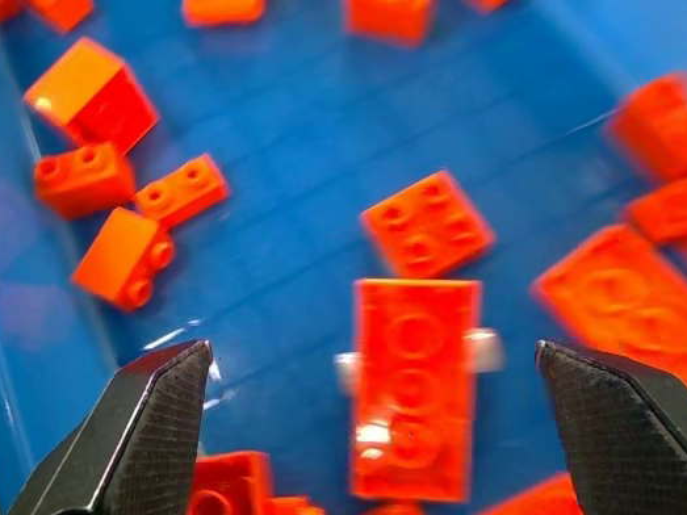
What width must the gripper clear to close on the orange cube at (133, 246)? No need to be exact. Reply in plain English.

The real-world width of the orange cube at (133, 246) is close to 23 millimeters.

